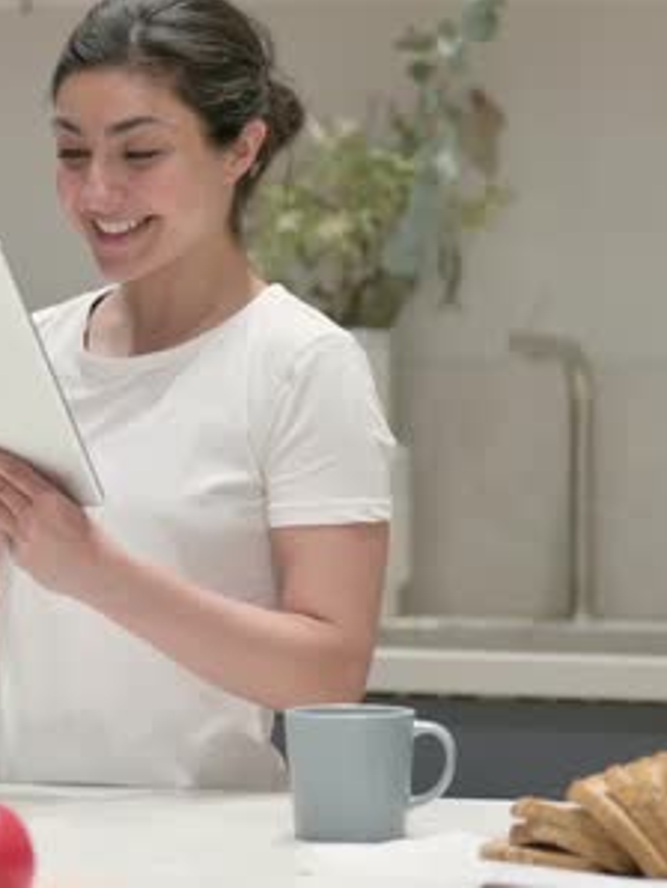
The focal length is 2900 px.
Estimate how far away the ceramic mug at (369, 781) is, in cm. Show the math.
Edge pixels: (288, 772), (456, 772)
True size ≈ 12.3 cm
Size in the image = 456 − 288 = 168 px
Distance = focal length × true size / size in the image = 2900 × 12.3 / 168 = 212.3 cm
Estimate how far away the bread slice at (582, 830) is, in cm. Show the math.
Edge pixels: (513, 826), (637, 867)
True size ≈ 8.8 cm
Size in the image = √((637 − 513)² + (867 − 826)²) = 131 px
Distance = focal length × true size / size in the image = 2900 × 8.8 / 131 = 194.8 cm
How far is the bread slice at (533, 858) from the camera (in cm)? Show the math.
Edge pixels: (480, 851), (594, 863)
True size ≈ 7.9 cm
Size in the image = √((594 − 480)² + (863 − 851)²) = 115 px
Distance = focal length × true size / size in the image = 2900 × 7.9 / 115 = 199.2 cm
